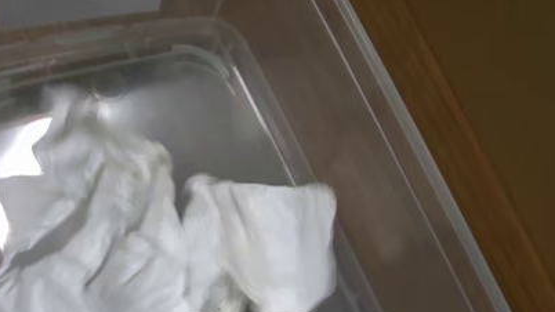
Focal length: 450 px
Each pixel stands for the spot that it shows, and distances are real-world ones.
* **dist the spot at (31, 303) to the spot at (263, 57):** 193 millimeters.
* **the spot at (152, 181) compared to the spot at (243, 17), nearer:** The spot at (152, 181).
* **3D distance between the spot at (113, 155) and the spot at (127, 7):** 83 millimeters.
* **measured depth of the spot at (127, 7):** 253 millimeters.
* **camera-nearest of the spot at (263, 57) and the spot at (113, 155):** The spot at (113, 155).
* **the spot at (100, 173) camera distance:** 227 millimeters.
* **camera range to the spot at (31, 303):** 199 millimeters.
